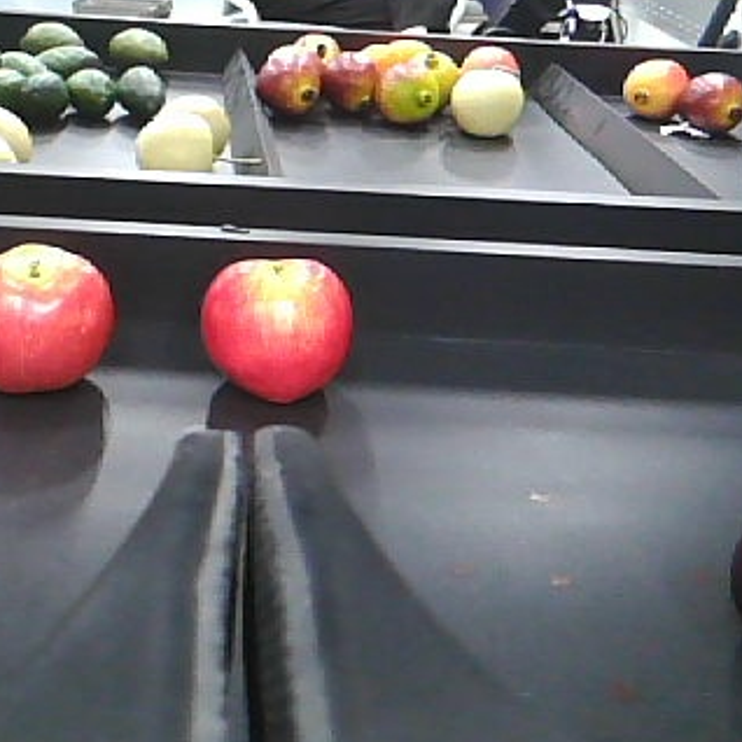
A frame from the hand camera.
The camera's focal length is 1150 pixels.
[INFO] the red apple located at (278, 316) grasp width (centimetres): 9.6
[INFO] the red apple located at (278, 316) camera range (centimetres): 71.0
